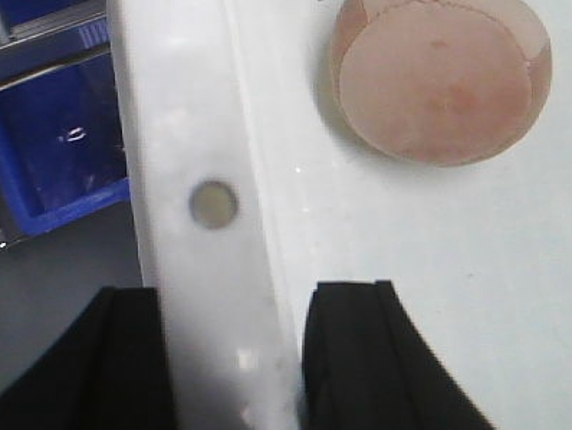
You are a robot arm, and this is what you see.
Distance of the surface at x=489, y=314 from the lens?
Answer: 32.6 cm
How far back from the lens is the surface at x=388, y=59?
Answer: 28.2 cm
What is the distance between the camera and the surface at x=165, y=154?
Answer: 8.8 cm
